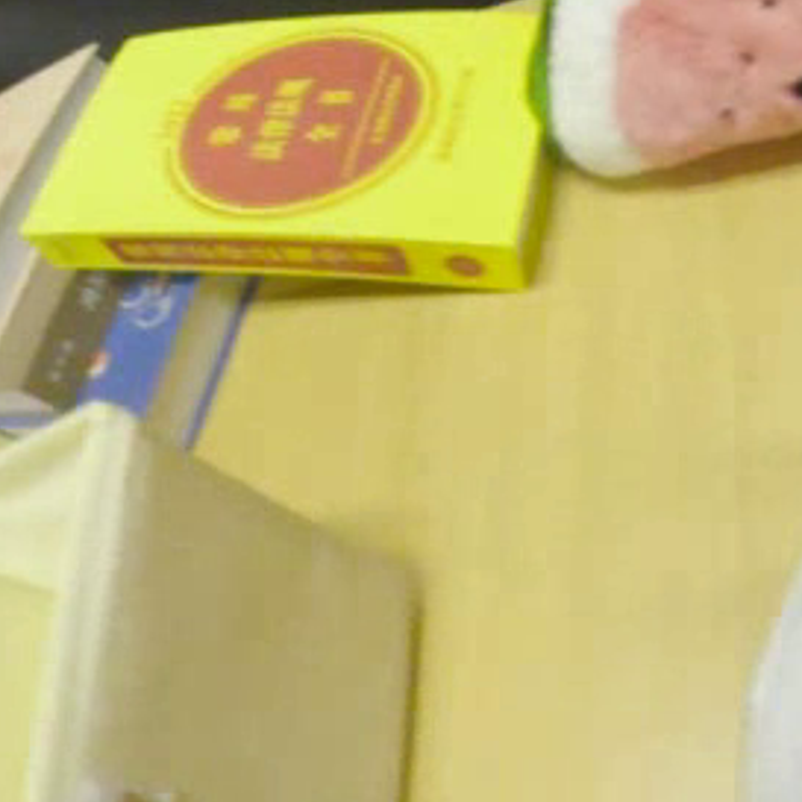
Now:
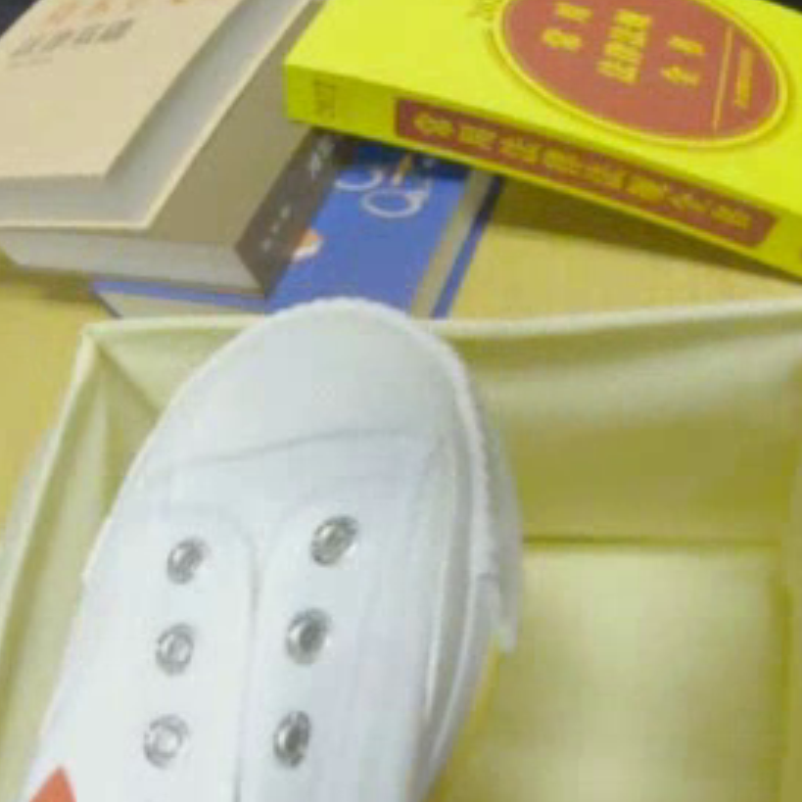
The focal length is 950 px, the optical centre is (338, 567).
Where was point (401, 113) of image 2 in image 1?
[112, 248]
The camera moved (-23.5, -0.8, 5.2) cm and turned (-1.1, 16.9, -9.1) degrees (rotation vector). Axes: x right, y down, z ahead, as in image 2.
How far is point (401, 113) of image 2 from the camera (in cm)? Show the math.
Same point in image 1: (112, 248)
Lens distortion: too large to triangulate
Depth ≈ 34.4 cm
